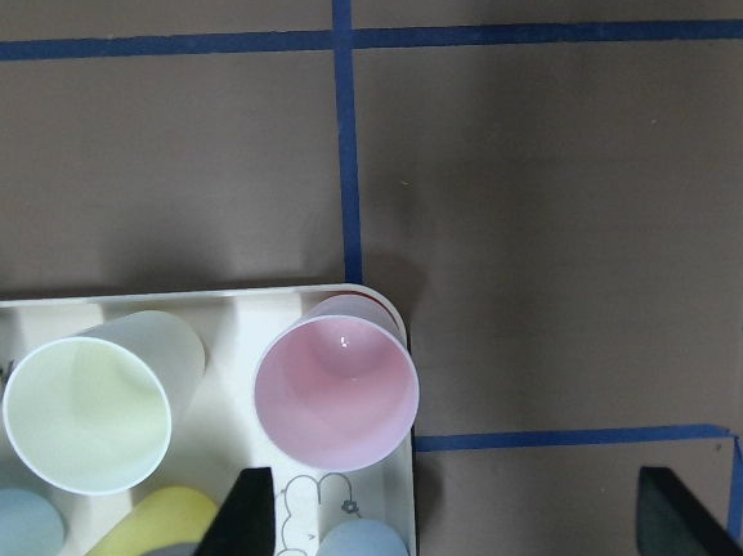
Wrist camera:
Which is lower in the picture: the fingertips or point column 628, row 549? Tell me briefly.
Point column 628, row 549 is lower in the picture.
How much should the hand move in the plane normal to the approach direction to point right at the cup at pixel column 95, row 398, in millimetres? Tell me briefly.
Shift 187 mm to the left and 33 mm down.
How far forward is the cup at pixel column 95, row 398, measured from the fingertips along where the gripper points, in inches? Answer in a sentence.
Projected onto the approach axis, the distance from the fingertips to the cup at pixel column 95, row 398 comes to 6.3 in.
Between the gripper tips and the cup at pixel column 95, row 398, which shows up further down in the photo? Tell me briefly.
In the photo, the gripper tips appear further down.
